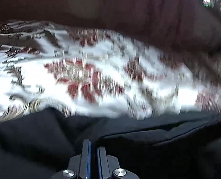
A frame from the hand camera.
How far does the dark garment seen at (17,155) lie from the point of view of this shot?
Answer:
Close to 124 mm.
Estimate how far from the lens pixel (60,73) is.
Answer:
That's 312 mm.
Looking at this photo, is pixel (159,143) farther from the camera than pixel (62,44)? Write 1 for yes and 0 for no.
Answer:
0
